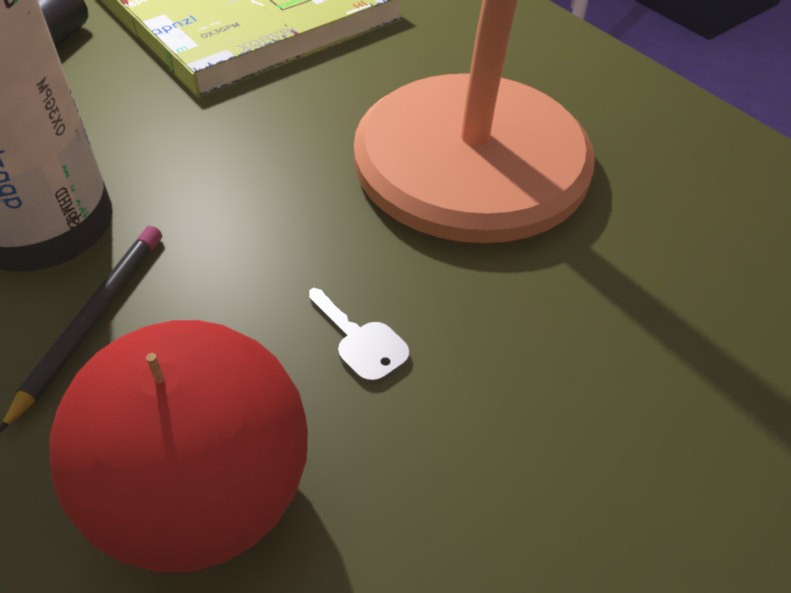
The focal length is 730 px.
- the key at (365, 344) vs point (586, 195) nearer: key at (365, 344)
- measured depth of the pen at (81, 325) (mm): 280
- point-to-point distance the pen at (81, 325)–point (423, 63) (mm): 239
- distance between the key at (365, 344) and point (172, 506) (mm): 113
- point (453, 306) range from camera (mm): 300
